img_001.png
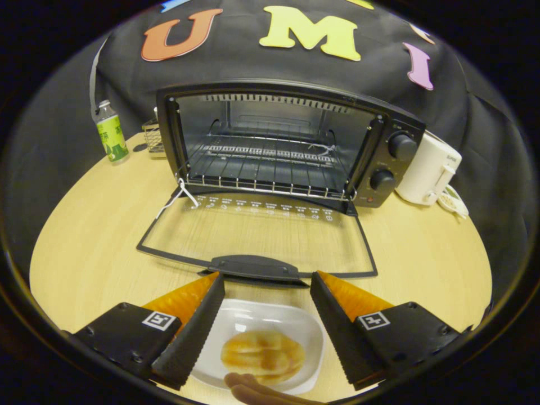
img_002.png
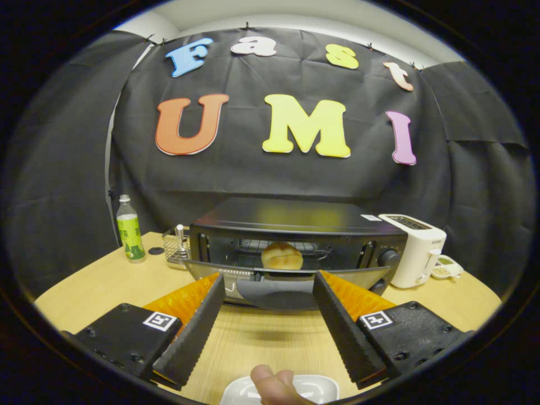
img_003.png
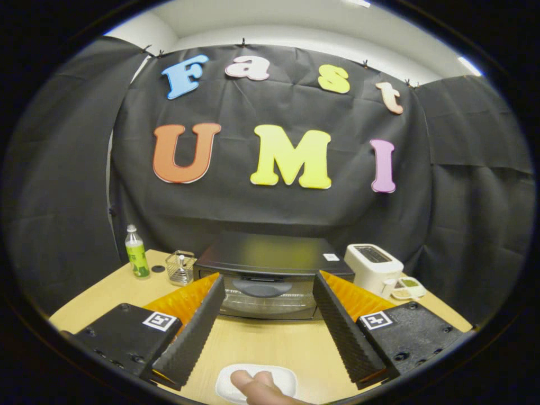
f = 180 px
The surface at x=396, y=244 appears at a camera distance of 80.2 cm.
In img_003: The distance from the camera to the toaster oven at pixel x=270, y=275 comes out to 31.0 cm.
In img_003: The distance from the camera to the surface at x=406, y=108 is 78.2 cm.
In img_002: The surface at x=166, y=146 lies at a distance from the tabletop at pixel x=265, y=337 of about 74.8 cm.
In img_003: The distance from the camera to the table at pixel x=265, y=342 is 28.1 cm.
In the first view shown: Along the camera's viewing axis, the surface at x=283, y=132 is 36.7 cm out.
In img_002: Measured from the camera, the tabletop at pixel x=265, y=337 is 20.9 cm away.
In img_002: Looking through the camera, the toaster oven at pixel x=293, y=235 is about 22.3 cm away.
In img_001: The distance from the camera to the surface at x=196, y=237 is 21.7 cm.
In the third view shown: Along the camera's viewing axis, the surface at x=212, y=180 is 71.5 cm out.
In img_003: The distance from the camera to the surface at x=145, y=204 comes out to 67.9 cm.
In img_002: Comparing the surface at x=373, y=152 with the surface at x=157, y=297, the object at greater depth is the surface at x=373, y=152.
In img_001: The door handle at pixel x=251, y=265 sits 15.3 cm from the camera.
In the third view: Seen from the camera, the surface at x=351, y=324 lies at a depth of 6.5 cm.
